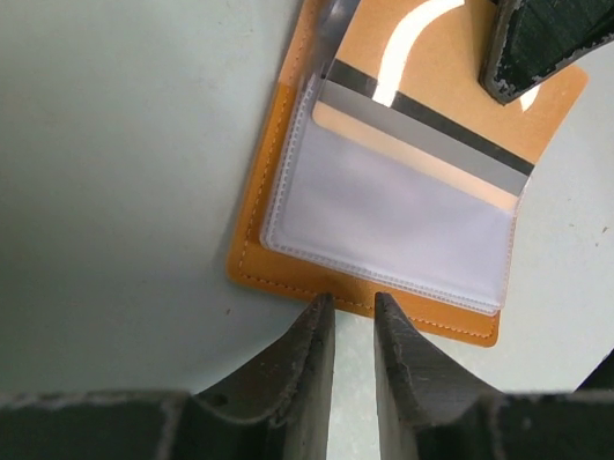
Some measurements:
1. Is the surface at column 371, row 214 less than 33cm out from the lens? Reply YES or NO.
YES
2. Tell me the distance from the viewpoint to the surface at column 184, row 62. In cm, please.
13.5
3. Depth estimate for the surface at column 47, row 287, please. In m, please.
0.122
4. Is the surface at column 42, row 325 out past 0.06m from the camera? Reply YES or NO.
YES
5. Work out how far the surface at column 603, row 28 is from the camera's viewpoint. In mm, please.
132
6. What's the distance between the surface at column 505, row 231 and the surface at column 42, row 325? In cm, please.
14.5
